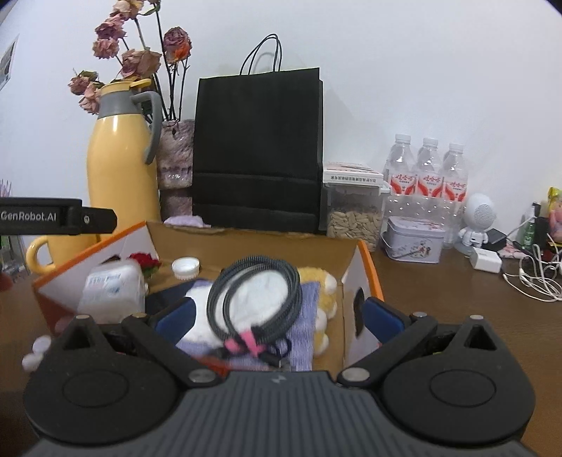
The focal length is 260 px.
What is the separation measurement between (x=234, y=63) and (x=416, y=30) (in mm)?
428

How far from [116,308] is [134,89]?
380mm

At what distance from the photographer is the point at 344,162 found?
533 mm

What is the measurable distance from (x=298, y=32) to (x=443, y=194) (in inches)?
18.37

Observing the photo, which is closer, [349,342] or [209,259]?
[349,342]

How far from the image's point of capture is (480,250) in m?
0.404

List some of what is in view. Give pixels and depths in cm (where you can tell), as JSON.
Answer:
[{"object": "box", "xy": [246, 242], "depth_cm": 35.4}, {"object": "black bar", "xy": [38, 214]}, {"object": "brown wooden worktop", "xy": [439, 316]}]

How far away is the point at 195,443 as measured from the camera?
3.4 cm

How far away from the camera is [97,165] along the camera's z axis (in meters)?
0.351

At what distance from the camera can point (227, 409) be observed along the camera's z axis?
0.143 feet

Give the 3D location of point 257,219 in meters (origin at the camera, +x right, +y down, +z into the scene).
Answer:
(-0.042, -0.030, 0.495)

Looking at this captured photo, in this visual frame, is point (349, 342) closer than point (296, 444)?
No

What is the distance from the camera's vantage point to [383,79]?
1.484 ft

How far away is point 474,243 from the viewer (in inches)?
18.08

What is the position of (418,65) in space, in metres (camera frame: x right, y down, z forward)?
(0.297, -0.364, 0.419)

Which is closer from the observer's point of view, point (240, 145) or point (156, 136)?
point (156, 136)

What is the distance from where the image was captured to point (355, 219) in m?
0.444

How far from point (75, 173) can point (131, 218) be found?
63.3 cm
